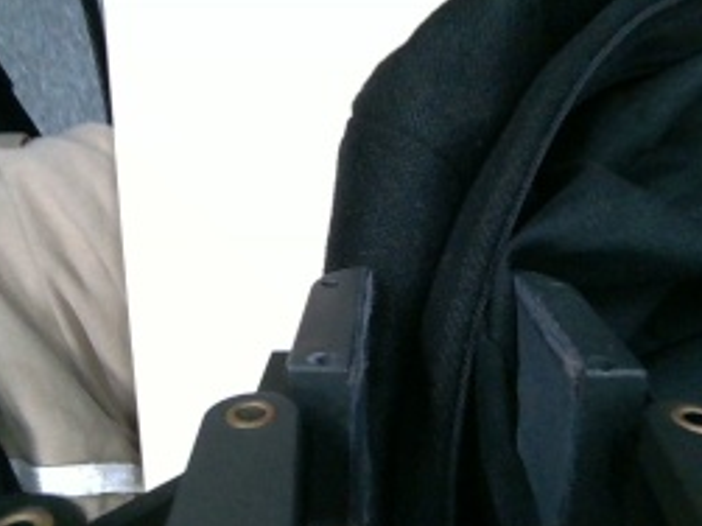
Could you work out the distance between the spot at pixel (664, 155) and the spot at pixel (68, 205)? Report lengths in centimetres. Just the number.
26.0
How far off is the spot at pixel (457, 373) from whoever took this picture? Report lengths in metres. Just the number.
0.090
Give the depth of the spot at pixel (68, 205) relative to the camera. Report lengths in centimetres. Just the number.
29.7
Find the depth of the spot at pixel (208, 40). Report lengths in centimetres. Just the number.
20.2
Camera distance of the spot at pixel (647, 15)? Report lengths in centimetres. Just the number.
11.0
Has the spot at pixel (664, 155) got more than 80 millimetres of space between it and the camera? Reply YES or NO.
YES.
